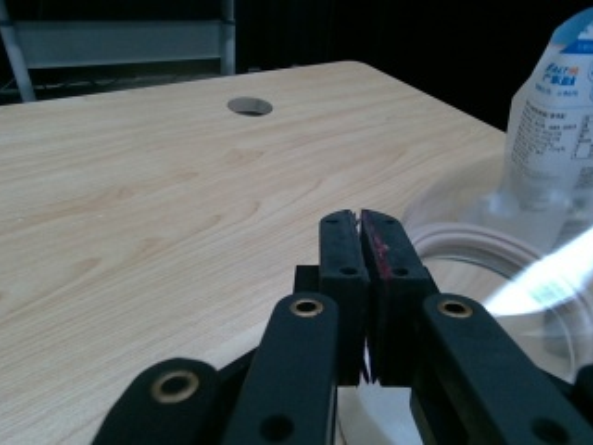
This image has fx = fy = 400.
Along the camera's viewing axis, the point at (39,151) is 33.1 cm out.
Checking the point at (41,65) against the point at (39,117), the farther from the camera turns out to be the point at (41,65).
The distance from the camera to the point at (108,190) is 30.3 cm.
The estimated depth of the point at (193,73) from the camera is 166.5 cm.
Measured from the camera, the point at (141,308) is 22.7 cm away.
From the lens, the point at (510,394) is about 5.0 cm away.
